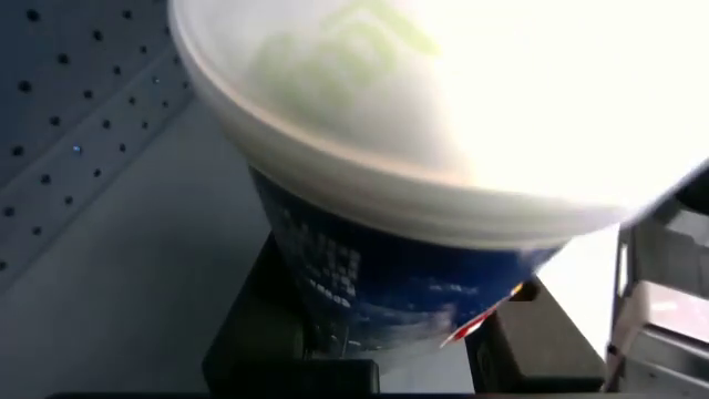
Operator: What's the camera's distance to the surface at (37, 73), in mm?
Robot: 204 millimeters
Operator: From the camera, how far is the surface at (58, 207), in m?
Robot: 0.237 meters
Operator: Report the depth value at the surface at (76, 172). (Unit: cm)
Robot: 24.3 centimeters
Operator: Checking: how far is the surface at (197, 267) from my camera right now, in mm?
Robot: 227 millimeters
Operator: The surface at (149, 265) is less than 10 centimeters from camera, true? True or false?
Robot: false
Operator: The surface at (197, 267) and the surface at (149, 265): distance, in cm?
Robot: 3.0 centimeters
